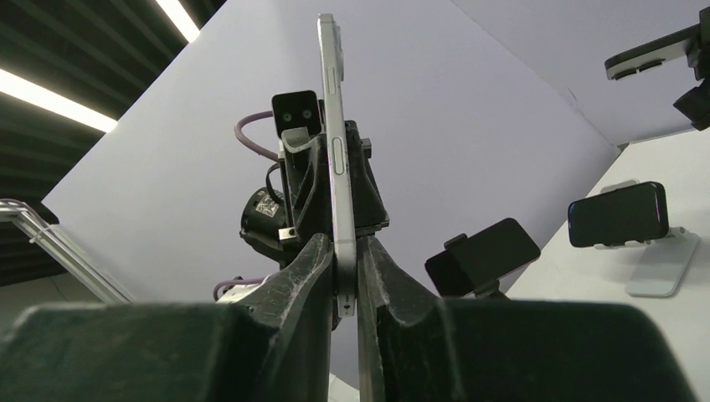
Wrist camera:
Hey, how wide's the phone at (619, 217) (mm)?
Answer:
75
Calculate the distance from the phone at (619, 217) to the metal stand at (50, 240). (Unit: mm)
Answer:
1077
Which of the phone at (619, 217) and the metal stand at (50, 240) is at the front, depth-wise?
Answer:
phone
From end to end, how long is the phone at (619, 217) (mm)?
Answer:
137
